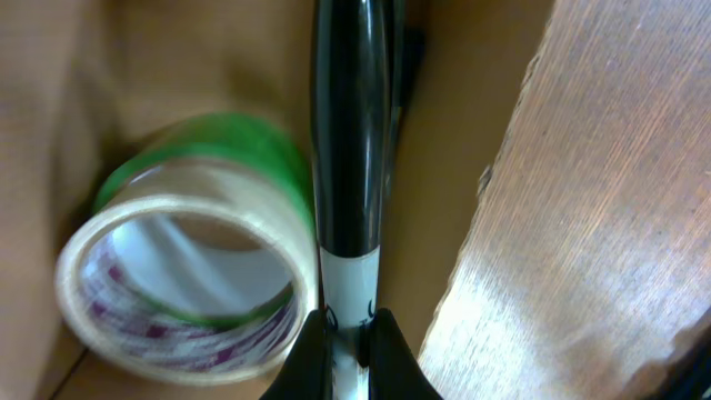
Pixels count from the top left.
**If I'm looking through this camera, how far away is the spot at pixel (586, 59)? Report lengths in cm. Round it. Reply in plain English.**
The camera sees the spot at pixel (586, 59) at a depth of 18cm.

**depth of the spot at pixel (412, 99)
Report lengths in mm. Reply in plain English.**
In this image, the depth of the spot at pixel (412, 99) is roughly 177mm.

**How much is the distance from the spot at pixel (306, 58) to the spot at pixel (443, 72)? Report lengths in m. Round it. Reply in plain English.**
Going straight from the spot at pixel (306, 58) to the spot at pixel (443, 72) covers 0.07m.

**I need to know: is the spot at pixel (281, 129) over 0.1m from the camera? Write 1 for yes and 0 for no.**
1

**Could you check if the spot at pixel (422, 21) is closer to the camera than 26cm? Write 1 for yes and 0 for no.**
1

